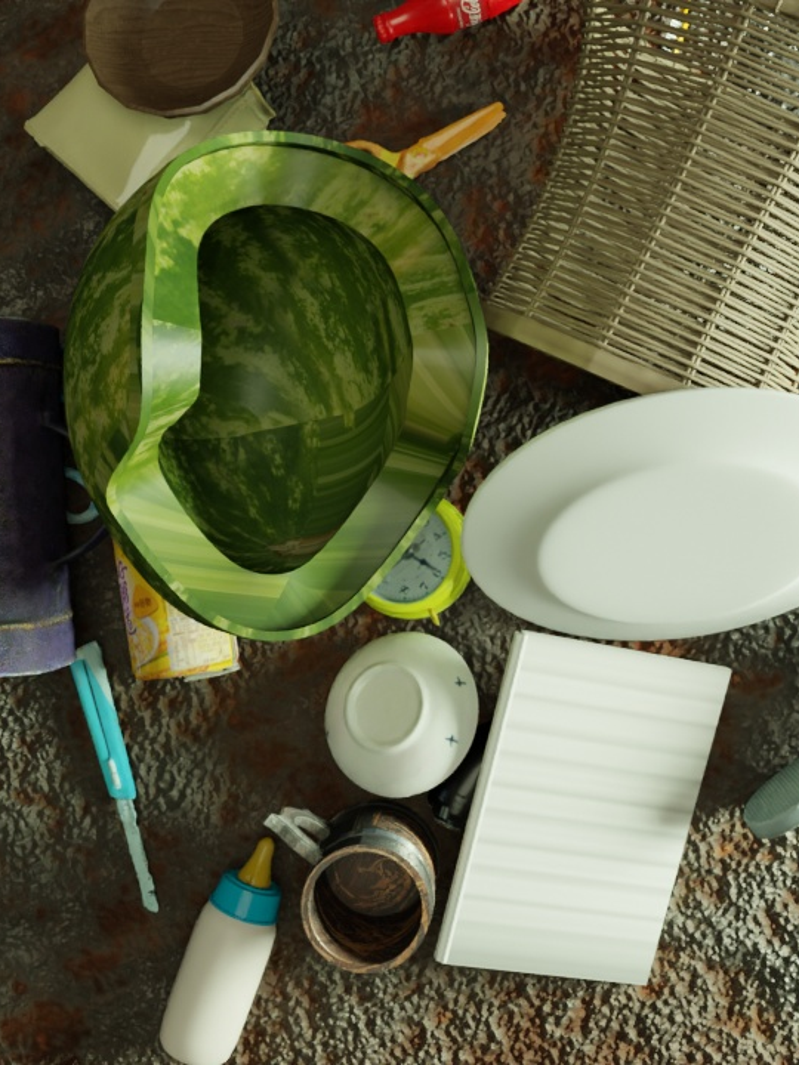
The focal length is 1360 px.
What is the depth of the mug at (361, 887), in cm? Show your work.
Opposite edges: (263, 825), (424, 825)
Real size across the line of sight: about 9.7 cm
Size in pixels = 424 - 263 = 161 px
Distance from the camera = focal length * real size / size in pixels = 1360 * 9.7 / 161 = 81.9 cm
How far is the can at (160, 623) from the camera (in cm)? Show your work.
Opposite edges: (117, 546), (235, 671)
Real size across the line of sight: about 10.7 cm
Size in pixels = sqrt((235 - 117)^2 + (671 - 546)^2) = 172 px
Distance from the camera = focal length * real size / size in pixels = 1360 * 10.7 / 172 = 84.6 cm
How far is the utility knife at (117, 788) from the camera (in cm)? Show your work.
Opposite edges: (81, 646), (158, 909)
Real size across the line of sight: about 17.7 cm
Size in pixels = sqrt((158 - 81)^2 + (909 - 646)^2) = 274 px
Distance from the camera = focal length * real size / size in pixels = 1360 * 17.7 / 274 = 87.9 cm
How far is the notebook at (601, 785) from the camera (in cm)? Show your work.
Opposite edges: (623, 648), (540, 975)
Real size across the line of sight: about 20.7 cm
Size in pixels = sqrt((623 - 540)^2 + (975 - 648)^2) = 337 px
Distance from the camera = focal length * real size / size in pixels = 1360 * 20.7 / 337 = 83.5 cm
